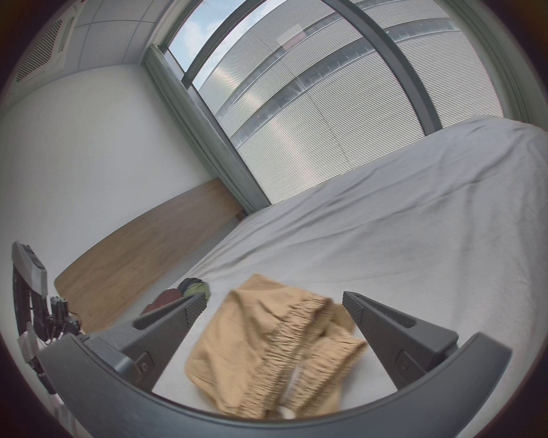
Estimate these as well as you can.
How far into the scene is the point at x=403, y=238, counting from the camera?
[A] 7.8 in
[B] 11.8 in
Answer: [A]
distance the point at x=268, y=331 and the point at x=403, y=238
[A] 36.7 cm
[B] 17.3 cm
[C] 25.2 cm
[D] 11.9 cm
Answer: [C]
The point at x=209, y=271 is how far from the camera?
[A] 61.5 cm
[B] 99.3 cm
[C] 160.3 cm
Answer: [A]
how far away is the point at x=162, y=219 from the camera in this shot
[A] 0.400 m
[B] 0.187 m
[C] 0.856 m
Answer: [C]
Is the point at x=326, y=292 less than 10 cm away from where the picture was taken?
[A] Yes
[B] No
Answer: [B]
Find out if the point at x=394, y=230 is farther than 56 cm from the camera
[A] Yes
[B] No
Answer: [B]
